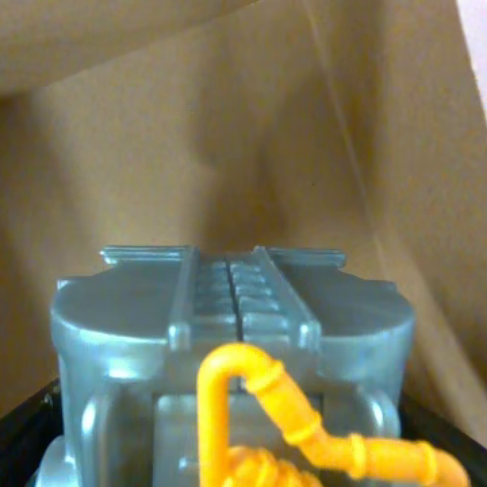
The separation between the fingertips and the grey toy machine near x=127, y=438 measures 3 cm.
